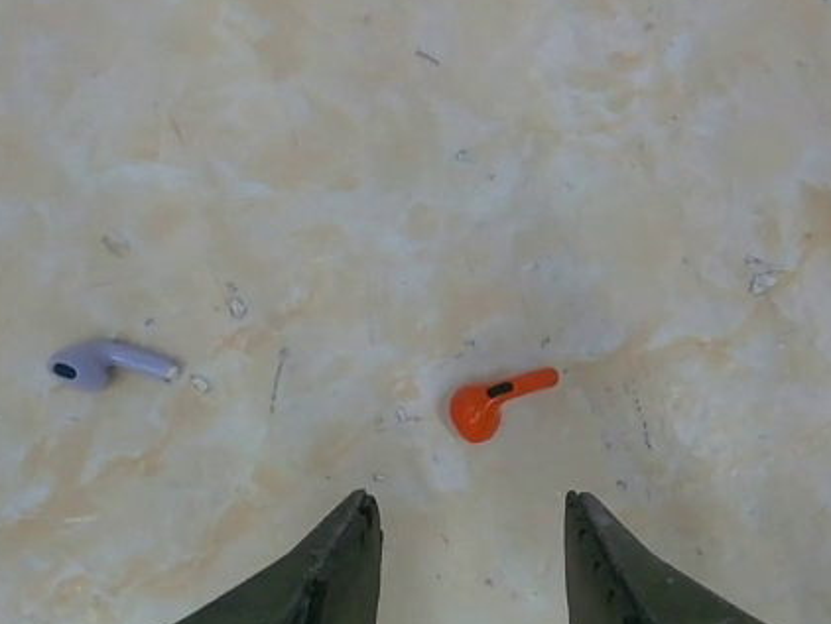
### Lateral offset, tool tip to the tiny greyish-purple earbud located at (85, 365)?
10.4 cm left

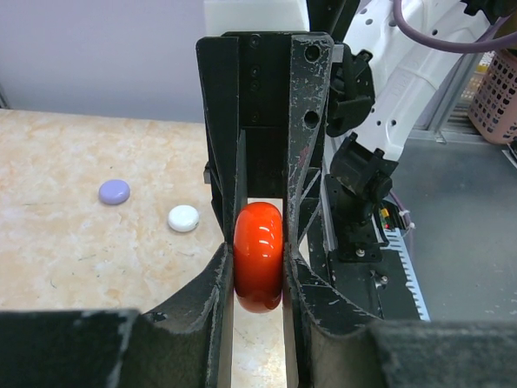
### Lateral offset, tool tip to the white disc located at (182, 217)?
12.3 cm left

